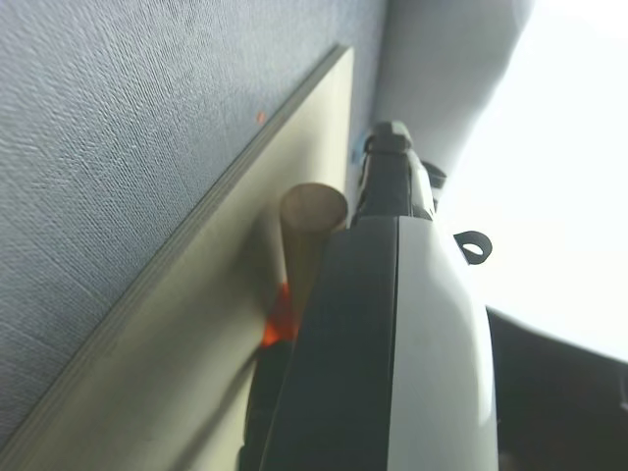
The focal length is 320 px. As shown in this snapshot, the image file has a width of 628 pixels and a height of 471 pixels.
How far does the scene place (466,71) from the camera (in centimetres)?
23.1

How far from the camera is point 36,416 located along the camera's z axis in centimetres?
6.4

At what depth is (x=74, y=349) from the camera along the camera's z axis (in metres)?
0.068

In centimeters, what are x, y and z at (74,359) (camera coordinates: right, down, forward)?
(-5.7, 2.4, 6.9)

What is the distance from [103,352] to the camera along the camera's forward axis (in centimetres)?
7.2

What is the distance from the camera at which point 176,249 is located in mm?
86

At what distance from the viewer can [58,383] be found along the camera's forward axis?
0.067 metres

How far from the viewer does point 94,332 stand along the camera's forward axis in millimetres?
72

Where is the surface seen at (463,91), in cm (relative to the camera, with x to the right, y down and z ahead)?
(9.6, -11.9, 24.2)

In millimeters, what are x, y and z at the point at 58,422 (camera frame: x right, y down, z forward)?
(-58, 36, 66)

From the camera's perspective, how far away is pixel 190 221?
90mm

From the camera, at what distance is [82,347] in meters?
0.070
